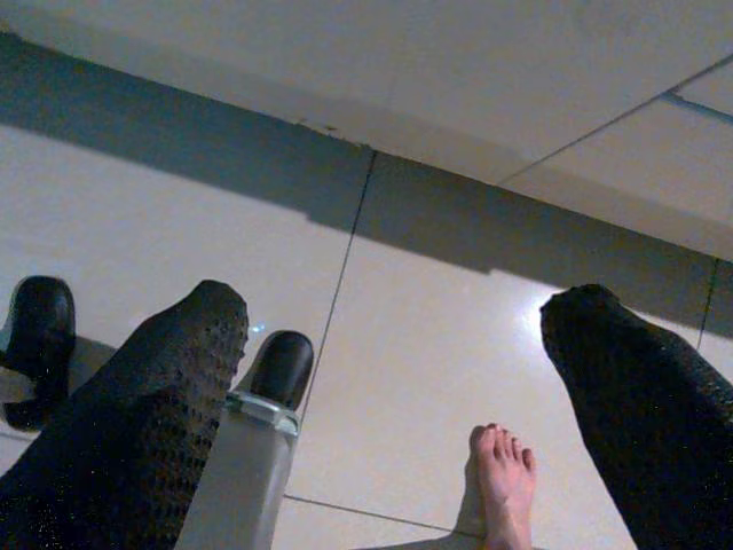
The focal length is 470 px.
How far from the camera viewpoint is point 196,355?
0.075 meters

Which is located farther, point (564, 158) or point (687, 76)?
point (564, 158)

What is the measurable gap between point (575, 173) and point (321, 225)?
32.3cm

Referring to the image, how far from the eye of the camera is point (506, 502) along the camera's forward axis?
2.007ft

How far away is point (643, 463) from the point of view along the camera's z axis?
70 mm

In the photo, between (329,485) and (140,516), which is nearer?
(140,516)

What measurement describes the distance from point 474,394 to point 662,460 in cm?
61.0

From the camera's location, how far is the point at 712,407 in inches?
2.37

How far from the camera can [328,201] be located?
0.635m

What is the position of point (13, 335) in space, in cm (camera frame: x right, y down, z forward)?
(-42.8, 8.0, 55.6)

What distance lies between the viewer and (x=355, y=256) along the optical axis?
25.08 inches

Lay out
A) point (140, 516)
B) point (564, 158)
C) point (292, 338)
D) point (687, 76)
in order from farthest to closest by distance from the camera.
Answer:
1. point (292, 338)
2. point (564, 158)
3. point (687, 76)
4. point (140, 516)

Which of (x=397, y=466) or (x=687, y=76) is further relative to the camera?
(x=397, y=466)

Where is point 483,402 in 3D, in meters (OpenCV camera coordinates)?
(0.168, 0.188, 0.648)

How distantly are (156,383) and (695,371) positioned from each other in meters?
0.077

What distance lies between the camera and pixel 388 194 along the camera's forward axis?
0.645 m

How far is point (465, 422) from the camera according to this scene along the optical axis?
2.112 feet

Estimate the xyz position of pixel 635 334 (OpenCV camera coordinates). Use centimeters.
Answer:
(4.4, 1.0, 7.4)

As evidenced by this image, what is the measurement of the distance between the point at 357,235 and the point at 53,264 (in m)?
0.394

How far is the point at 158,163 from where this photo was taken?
0.607 m

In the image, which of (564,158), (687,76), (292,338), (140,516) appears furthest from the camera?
(292,338)

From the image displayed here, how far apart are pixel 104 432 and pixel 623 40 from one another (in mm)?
338
